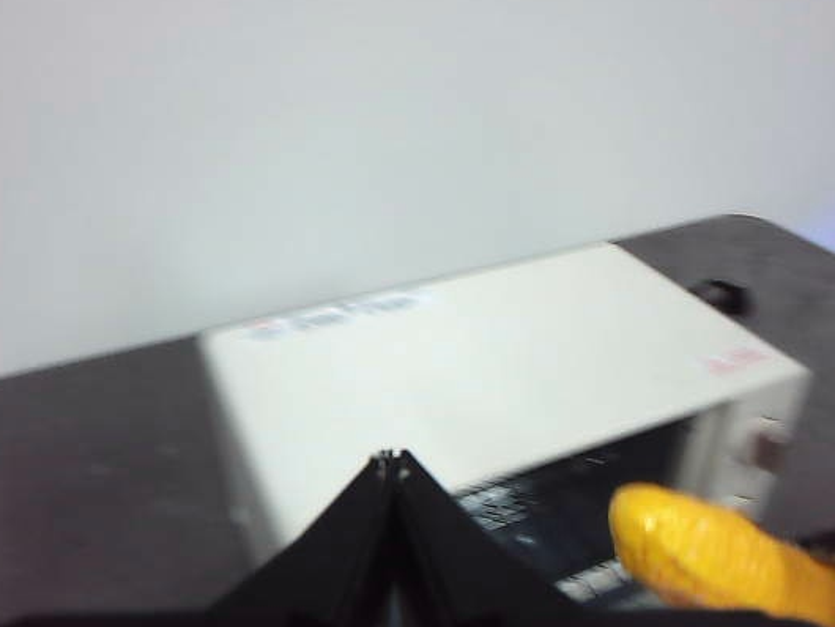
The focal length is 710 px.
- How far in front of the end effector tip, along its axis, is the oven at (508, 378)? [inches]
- 12.4 inches.
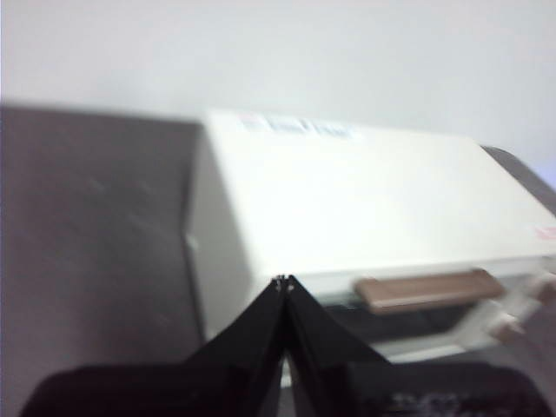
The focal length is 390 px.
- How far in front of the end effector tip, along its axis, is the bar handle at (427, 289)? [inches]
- 6.4 inches.
